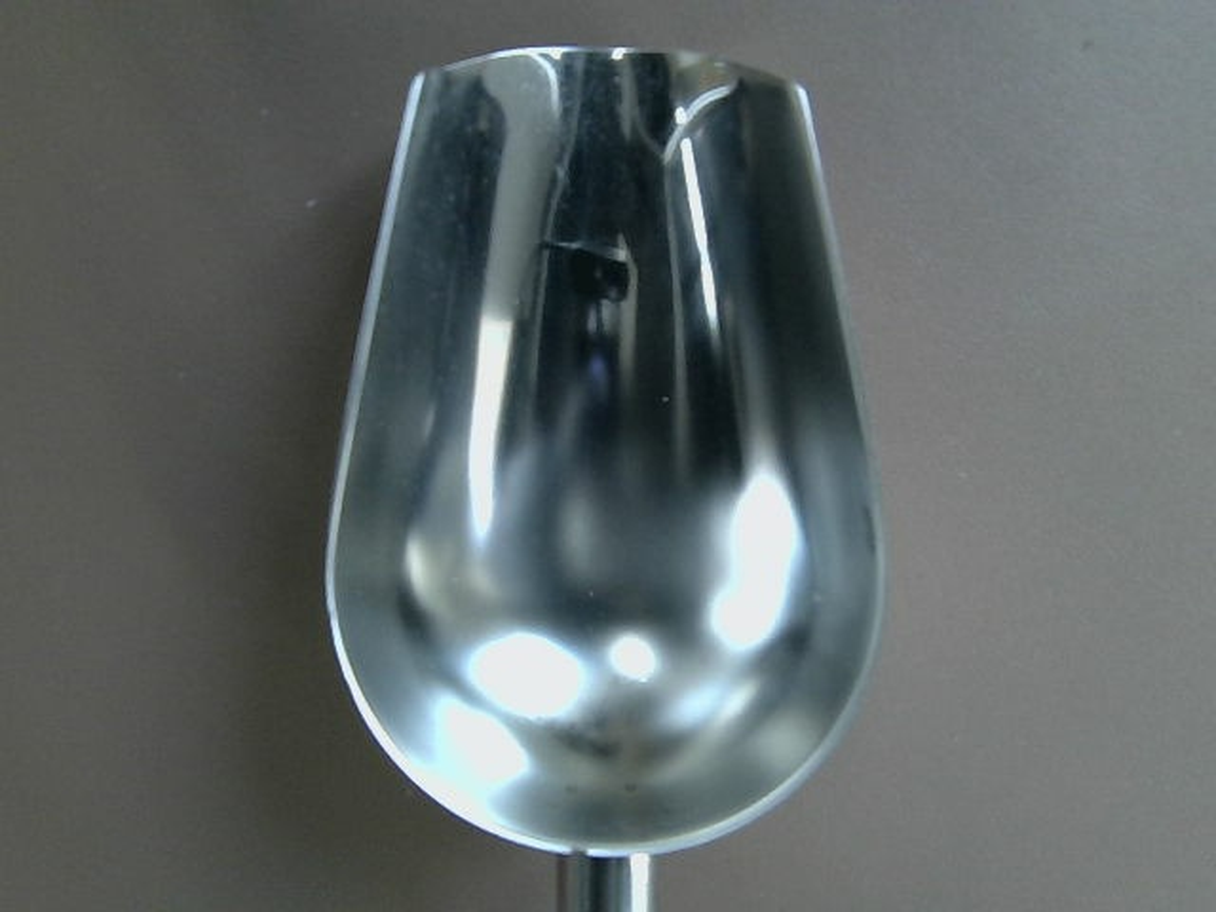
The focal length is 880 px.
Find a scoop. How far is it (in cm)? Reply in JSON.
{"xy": [603, 493], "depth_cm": 15.9}
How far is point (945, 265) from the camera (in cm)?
18.5
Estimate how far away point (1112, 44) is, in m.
0.18
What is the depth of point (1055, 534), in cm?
19.5
